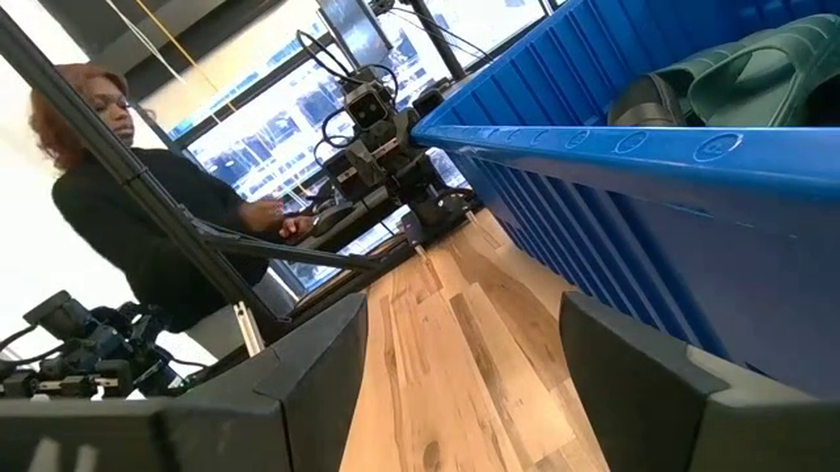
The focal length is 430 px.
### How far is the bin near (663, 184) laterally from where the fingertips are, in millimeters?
right by 57 mm

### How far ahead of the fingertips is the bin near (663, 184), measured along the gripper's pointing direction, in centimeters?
2.3 cm

